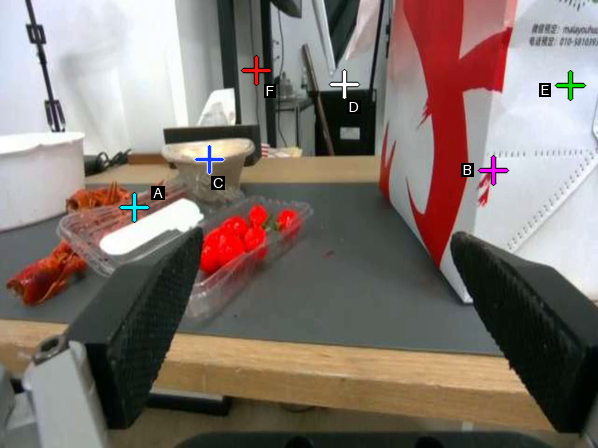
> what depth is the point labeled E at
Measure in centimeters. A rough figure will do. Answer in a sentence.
That's 22 centimeters.
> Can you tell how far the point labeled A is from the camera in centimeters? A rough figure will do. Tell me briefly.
38 centimeters.
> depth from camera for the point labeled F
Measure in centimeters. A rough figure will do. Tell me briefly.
128 centimeters from the camera.
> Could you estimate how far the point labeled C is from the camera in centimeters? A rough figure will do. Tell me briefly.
Somewhere near 45 centimeters.
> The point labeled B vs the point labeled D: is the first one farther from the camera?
No
